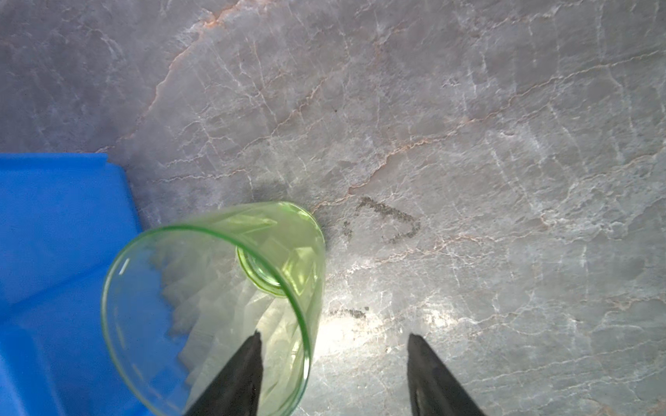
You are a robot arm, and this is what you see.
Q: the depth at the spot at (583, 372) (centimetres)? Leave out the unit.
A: 16.9
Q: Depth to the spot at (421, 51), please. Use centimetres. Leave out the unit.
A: 14.5
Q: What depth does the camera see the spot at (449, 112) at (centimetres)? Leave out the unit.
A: 15.0
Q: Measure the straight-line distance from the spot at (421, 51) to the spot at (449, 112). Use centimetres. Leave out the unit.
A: 3.6
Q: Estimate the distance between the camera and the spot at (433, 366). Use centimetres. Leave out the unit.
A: 7.7
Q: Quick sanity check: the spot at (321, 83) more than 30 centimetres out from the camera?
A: no
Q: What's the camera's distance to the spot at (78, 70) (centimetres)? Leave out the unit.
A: 18.1
